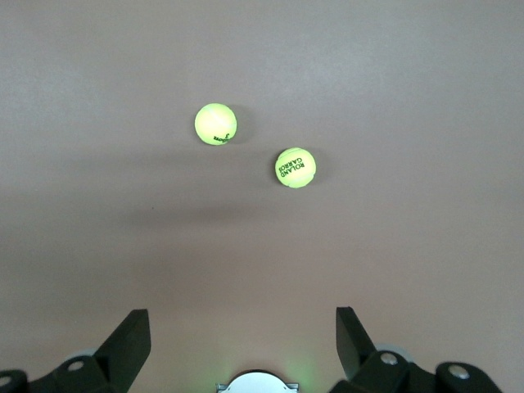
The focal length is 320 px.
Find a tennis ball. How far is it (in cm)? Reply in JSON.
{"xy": [215, 120], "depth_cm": 49.6}
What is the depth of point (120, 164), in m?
0.577
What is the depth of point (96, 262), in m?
0.633
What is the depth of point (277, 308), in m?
0.657
